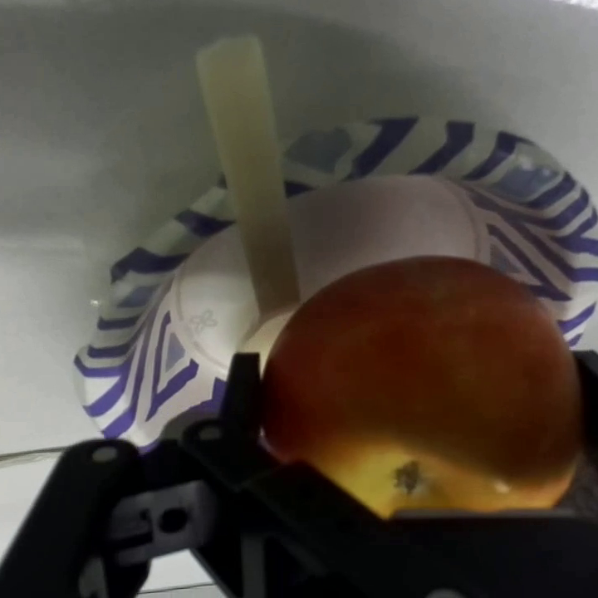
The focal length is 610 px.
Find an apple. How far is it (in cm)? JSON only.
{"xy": [423, 387], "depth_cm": 12.6}
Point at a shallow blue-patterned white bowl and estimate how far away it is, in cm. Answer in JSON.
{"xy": [427, 221], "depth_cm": 18.4}
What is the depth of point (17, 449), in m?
0.23
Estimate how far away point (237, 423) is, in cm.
12.6
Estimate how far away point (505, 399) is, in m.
0.13
